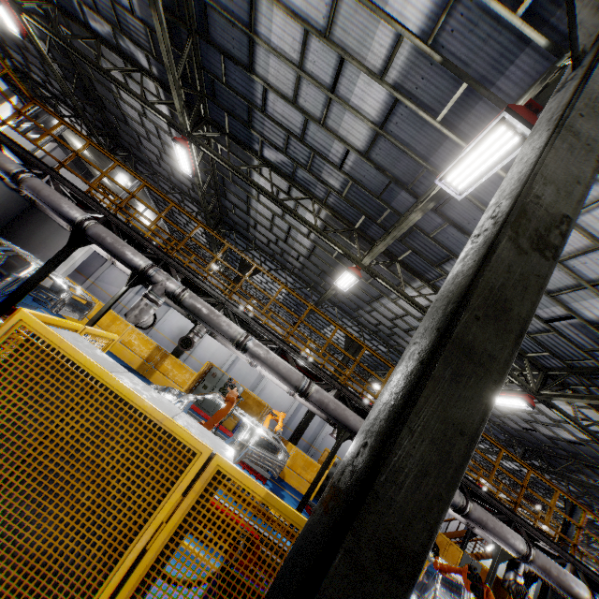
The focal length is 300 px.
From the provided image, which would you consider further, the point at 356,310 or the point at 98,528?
the point at 356,310

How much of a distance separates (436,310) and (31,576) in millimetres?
3546

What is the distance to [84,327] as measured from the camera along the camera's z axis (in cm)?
343

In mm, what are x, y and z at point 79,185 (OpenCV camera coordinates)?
(-10315, -5322, 14016)

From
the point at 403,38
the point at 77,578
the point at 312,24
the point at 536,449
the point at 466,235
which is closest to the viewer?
the point at 77,578

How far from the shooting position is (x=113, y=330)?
1452cm

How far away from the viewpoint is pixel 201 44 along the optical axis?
829cm

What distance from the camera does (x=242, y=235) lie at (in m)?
18.0

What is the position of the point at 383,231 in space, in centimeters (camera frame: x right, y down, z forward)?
(282, -228, 1007)

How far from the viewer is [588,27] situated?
294 centimetres

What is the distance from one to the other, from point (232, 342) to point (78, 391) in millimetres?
5140

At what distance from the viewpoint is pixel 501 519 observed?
8.52 metres

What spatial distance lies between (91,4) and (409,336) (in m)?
17.8

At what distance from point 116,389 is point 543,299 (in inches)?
400

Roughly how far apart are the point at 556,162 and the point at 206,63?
32.7ft

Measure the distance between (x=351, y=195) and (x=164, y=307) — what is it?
2689 cm

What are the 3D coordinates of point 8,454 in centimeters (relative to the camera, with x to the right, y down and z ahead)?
(-219, 117, 226)

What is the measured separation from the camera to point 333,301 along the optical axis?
17969 mm

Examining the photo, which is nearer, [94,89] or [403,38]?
[403,38]

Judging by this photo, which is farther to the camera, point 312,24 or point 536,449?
point 536,449

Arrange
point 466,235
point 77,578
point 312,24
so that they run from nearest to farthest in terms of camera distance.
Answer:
point 77,578 → point 312,24 → point 466,235

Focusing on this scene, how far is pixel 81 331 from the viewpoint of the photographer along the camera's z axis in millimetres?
3455

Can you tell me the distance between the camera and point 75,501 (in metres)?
2.38
